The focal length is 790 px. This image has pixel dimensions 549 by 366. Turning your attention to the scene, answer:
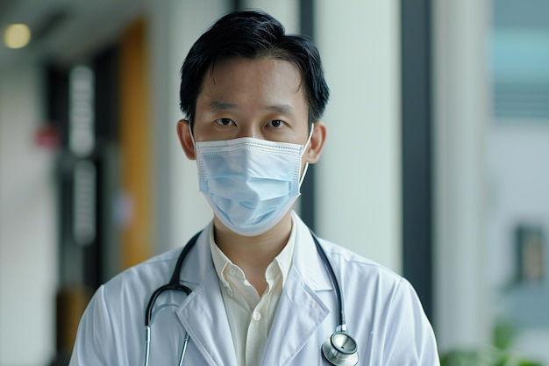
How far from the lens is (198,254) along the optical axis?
1.49 m

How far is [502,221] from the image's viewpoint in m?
2.63

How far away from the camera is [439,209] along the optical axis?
8.86ft

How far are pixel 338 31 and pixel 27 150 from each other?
3937mm

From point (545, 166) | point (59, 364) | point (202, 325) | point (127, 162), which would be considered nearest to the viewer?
point (202, 325)

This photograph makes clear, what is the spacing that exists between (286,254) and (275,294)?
8 centimetres

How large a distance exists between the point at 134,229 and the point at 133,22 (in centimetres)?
152

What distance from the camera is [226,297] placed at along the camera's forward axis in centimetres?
143

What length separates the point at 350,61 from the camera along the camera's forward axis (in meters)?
3.32

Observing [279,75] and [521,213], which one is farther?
[521,213]

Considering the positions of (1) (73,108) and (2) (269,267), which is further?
(1) (73,108)

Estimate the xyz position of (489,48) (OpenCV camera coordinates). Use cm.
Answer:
(71, -44, 262)

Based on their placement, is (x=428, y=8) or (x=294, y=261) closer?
(x=294, y=261)

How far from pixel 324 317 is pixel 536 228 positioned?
1.35 meters

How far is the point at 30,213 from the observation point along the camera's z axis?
6578 millimetres

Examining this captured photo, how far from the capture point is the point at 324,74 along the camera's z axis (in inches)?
58.6

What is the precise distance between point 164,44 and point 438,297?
8.51 feet

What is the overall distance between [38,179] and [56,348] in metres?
1.47

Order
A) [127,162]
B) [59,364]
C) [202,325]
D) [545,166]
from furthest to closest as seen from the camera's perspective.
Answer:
[127,162] → [59,364] → [545,166] → [202,325]

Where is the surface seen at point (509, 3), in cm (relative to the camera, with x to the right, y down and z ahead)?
(77, -59, 259)

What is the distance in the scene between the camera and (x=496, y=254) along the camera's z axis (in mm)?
2648

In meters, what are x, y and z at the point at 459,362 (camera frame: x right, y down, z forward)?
(0.51, 0.49, 2.17)

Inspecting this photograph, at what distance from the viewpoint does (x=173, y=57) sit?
4.48 meters
